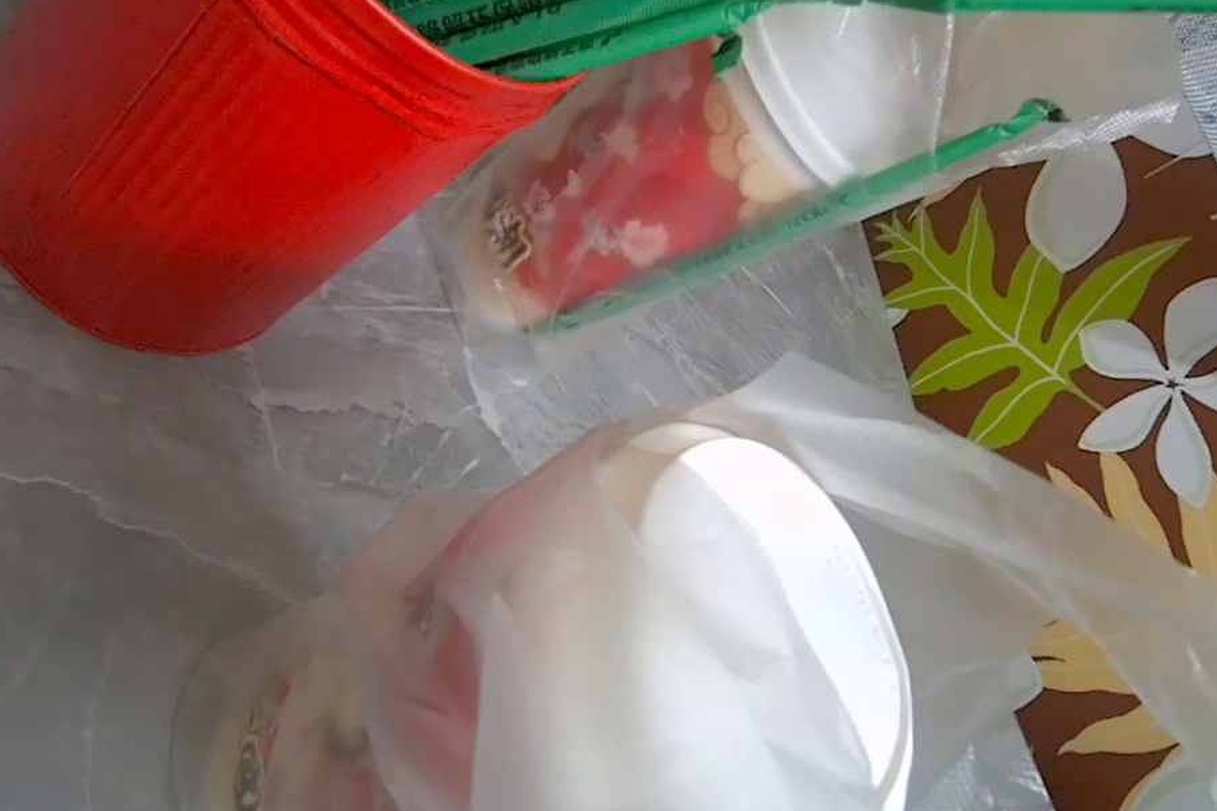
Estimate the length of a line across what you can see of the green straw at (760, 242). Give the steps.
True size ≈ 20.9 cm
Edge pixels: (555, 333), (1056, 113)
Apparent size = √((1056 − 555)² + (333 − 113)²) = 547 px
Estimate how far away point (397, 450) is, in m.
0.336
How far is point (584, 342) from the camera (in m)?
0.440
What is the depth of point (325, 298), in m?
0.333
